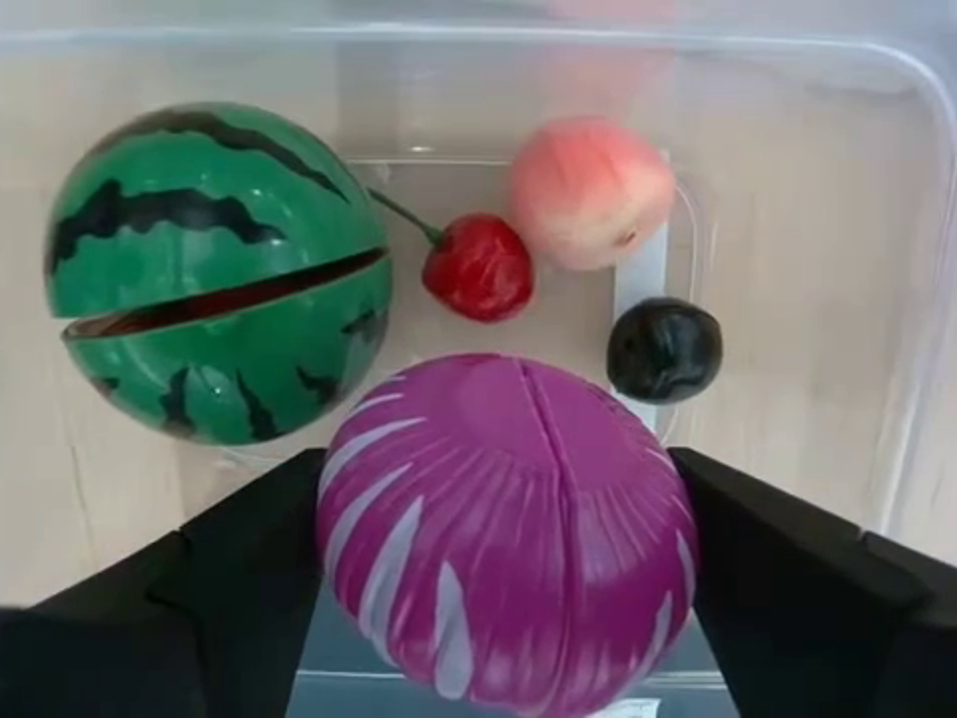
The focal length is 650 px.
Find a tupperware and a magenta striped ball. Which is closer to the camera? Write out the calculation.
Tupperware: at (930, 300), depth ≈ 15.7 cm
Magenta striped ball: at (507, 529), depth ≈ 7.8 cm
Depths: 7.8 < 15.7
Answer: magenta striped ball
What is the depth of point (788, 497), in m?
0.09
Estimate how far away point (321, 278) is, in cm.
10.3
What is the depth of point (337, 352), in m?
0.11
